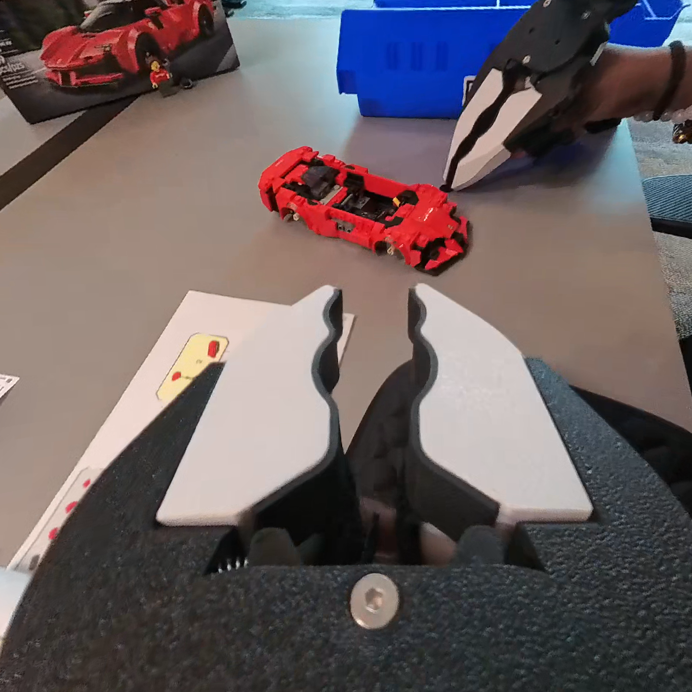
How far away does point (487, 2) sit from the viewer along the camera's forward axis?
455mm

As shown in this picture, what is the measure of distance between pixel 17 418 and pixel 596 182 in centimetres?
45.6

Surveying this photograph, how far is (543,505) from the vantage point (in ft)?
0.209

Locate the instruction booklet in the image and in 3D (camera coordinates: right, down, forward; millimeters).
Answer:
(227, 336), at (-78, -9, 283)

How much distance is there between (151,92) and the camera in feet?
1.694

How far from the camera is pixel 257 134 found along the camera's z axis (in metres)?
0.431

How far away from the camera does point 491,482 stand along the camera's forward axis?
68 millimetres

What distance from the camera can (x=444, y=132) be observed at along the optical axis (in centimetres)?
39.5

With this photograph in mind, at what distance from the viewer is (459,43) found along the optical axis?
337mm

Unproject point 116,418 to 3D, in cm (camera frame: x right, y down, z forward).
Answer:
(-13.5, 4.0, 25.8)

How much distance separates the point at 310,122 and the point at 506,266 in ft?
0.937

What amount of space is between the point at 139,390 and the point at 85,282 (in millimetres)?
122

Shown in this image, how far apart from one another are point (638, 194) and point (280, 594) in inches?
15.53

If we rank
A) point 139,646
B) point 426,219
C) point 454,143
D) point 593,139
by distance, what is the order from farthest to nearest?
point 593,139, point 454,143, point 426,219, point 139,646

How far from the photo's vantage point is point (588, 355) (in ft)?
0.786

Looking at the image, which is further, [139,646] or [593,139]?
[593,139]

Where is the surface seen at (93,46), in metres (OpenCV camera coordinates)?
(-0.283, -0.343, 0.461)
